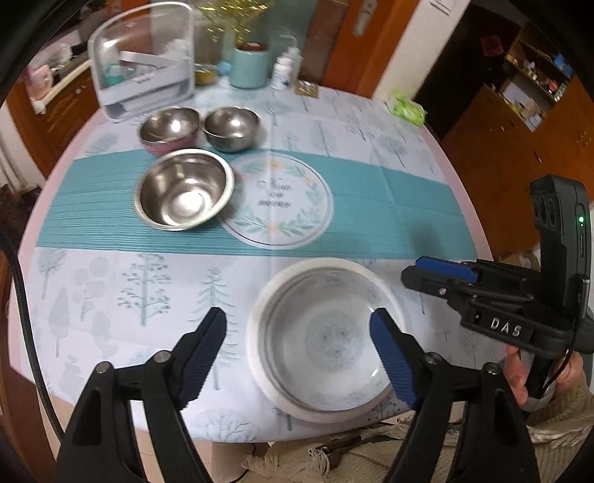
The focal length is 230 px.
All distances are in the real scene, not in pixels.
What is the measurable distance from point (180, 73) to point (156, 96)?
85mm

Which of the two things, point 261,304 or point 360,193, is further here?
point 360,193

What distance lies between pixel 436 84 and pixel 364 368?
3303 millimetres

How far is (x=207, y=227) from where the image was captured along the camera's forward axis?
32.0 centimetres

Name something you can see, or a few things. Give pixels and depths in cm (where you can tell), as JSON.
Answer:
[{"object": "white bottle", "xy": [286, 73], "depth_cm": 48.9}, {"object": "larger plain white plate", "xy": [259, 316], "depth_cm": 26.5}, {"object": "green packet", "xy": [408, 108], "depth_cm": 61.0}, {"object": "patterned white plate", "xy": [327, 338], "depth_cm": 27.4}, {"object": "teal cup", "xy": [250, 67], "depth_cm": 45.0}, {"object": "clear lidded container", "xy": [143, 74]}]

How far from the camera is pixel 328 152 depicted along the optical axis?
1.467ft

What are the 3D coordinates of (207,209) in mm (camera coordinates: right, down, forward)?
(-134, -65, 327)

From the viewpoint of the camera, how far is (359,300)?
0.30 metres

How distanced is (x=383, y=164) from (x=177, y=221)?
1.468 feet

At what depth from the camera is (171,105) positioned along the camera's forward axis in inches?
17.01

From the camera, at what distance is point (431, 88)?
202.3 cm

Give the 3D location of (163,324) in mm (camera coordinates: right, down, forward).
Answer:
(-169, 93, 249)

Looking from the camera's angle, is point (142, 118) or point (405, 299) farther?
point (142, 118)

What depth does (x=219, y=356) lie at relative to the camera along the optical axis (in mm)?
250

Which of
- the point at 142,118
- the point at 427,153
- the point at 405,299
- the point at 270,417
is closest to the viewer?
the point at 270,417

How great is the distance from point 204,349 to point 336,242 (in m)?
0.29

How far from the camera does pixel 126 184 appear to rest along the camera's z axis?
317mm

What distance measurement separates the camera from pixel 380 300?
0.29 m
